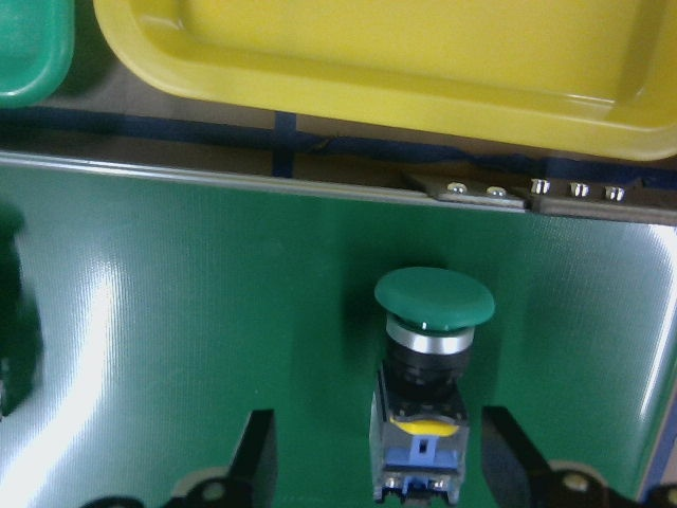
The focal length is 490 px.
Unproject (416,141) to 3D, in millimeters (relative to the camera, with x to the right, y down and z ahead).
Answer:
(36, -53, 233)

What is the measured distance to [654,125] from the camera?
0.681 feet

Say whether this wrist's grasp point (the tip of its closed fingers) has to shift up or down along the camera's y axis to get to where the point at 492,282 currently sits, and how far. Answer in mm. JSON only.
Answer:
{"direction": "up", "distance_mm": 47}

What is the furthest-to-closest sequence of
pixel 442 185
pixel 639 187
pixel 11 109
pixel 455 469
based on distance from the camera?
pixel 639 187
pixel 11 109
pixel 442 185
pixel 455 469

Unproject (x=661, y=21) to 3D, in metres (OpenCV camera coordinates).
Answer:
(0.144, -0.104, 0.218)

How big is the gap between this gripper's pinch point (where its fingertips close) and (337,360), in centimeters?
3.8

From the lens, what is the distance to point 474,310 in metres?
0.166

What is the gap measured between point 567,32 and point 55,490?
0.981ft

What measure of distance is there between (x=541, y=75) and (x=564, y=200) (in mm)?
82

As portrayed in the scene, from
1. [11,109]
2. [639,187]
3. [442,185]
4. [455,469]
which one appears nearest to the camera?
[455,469]

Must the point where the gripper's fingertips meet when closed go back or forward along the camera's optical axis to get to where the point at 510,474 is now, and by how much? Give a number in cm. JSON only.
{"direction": "back", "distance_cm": 3.5}

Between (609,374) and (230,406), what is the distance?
0.152 metres

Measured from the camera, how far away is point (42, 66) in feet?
0.647

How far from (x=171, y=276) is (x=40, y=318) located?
0.174 ft

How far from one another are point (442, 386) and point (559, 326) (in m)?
0.056

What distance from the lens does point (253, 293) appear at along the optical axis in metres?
0.183

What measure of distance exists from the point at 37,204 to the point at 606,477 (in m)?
0.250

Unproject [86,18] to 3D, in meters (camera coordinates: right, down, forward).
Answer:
(-0.111, -0.102, 0.213)

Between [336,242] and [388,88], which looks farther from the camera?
[388,88]

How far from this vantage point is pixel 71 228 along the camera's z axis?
17.4cm

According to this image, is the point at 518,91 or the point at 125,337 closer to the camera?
the point at 125,337

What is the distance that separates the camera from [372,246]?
178 mm

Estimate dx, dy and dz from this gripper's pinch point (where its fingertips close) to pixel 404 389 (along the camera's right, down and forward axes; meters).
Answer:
(0.010, -0.011, 0.009)

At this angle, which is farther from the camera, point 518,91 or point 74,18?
point 518,91

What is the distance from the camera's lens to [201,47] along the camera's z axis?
0.212 metres

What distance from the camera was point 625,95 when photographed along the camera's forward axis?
0.228 meters

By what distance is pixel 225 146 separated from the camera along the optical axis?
23.1 centimetres
